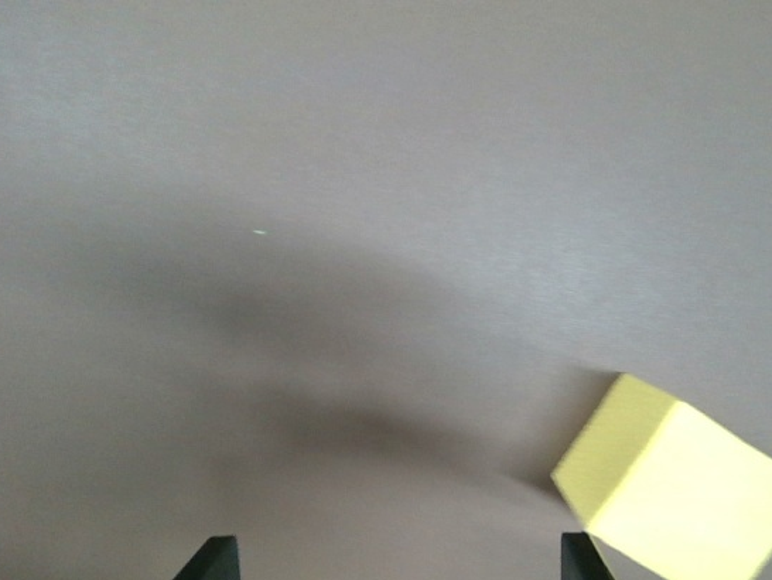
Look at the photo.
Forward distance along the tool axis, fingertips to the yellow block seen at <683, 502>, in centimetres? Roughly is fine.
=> 4 centimetres
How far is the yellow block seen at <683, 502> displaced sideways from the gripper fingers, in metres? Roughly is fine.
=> right by 0.10 metres
